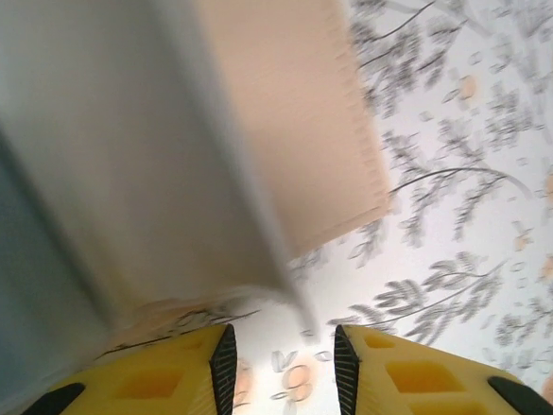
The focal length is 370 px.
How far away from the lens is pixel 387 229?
13.5 centimetres

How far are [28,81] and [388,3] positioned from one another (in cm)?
11.1

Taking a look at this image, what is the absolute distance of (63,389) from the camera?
0.200 ft

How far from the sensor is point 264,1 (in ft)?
0.338

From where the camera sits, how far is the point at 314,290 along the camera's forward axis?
121 mm

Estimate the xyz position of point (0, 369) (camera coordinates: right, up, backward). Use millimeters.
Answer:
(-59, -34, -78)

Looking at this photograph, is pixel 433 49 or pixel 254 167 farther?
pixel 433 49

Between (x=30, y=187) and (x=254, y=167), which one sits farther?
(x=254, y=167)

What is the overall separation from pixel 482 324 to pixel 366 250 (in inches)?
3.61

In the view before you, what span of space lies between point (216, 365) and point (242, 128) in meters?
0.062

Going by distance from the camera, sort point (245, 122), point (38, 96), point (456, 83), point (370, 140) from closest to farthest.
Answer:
1. point (38, 96)
2. point (245, 122)
3. point (370, 140)
4. point (456, 83)

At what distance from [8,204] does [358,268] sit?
0.338 feet

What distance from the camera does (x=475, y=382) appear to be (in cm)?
6.1

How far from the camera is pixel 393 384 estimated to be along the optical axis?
0.203 feet

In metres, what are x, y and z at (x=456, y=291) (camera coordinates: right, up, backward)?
(0.080, -0.037, -0.162)

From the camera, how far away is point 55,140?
7.8 cm

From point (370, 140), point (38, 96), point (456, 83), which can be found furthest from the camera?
point (456, 83)

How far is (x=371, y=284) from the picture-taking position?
0.134m

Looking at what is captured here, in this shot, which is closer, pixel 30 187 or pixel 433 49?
pixel 30 187

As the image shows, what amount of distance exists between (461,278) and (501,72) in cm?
9.4

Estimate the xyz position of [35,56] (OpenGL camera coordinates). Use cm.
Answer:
(-4.9, 3.0, -7.4)

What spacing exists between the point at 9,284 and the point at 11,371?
0.019 m

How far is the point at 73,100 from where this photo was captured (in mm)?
77
